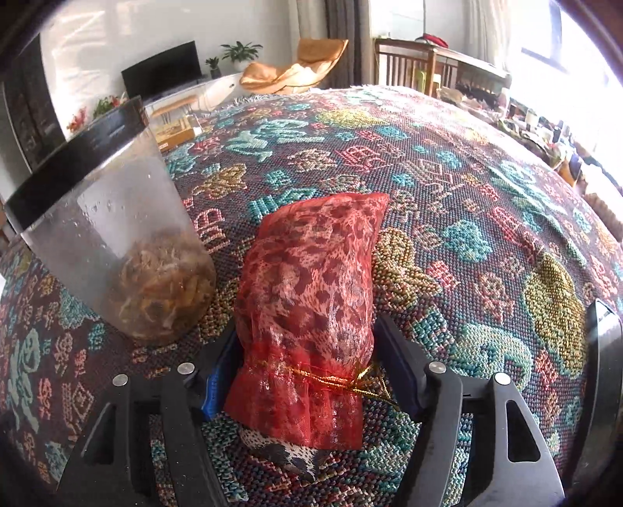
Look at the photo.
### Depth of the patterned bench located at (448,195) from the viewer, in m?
The patterned bench located at (448,195) sits about 0.193 m away.

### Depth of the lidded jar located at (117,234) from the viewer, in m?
The lidded jar located at (117,234) sits about 0.072 m away.

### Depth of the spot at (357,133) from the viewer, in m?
The spot at (357,133) sits about 0.282 m away.

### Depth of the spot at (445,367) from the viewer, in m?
The spot at (445,367) sits about 0.069 m away.

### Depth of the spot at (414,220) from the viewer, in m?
The spot at (414,220) sits about 0.174 m away.

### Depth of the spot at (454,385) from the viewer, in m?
The spot at (454,385) sits about 0.060 m away.

